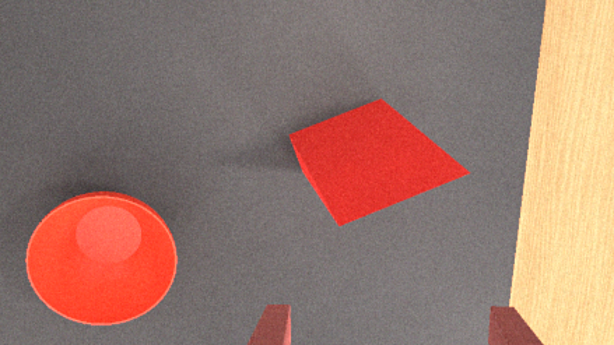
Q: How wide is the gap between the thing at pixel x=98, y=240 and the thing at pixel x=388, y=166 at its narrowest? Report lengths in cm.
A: 11.4
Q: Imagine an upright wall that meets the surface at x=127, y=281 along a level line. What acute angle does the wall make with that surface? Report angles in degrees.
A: 38
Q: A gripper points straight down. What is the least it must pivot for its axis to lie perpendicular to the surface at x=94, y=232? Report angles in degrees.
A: 0
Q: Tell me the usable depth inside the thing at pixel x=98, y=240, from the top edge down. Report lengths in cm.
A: 5.0
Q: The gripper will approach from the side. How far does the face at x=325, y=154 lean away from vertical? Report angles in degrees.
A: 0
